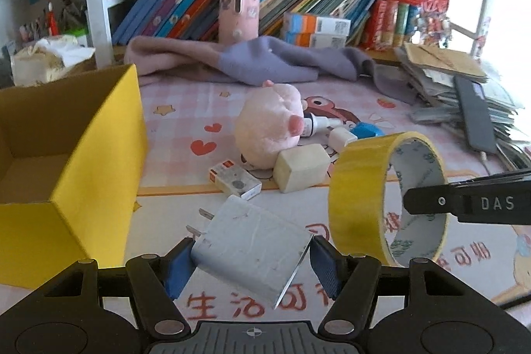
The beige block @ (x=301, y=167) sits 291 mm from the camera.
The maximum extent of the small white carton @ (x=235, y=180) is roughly 57 mm.
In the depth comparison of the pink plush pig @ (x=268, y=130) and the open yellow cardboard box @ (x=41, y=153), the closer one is the pink plush pig.
